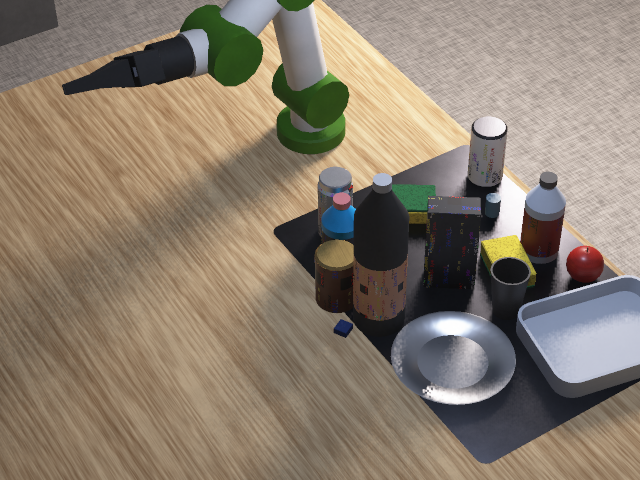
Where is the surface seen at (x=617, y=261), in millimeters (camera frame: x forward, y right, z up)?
(3387, 723, -52)

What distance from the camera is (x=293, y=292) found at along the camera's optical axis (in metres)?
2.408

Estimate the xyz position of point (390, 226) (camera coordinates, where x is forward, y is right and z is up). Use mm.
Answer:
(2168, 110, 21)

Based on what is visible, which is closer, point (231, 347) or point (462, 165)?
point (231, 347)

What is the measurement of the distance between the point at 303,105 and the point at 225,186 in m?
0.210

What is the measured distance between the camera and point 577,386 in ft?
7.259

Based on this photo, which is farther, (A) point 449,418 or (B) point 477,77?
(B) point 477,77

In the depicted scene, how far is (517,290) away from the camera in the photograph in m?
2.296

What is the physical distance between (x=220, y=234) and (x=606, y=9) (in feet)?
6.753

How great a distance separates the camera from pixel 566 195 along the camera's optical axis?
3563mm

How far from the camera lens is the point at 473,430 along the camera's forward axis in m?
2.186

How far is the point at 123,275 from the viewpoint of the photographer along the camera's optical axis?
244.3 cm

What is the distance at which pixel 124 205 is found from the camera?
2575 millimetres

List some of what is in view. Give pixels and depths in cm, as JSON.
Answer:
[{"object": "block", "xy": [343, 328], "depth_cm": 233.0}, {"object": "can", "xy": [334, 276], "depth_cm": 230.5}]

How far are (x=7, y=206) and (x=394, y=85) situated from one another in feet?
2.662

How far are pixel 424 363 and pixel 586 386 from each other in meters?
0.263

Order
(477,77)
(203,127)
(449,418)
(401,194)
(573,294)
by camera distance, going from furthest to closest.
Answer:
(477,77), (203,127), (401,194), (573,294), (449,418)

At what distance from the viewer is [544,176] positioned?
236.1cm
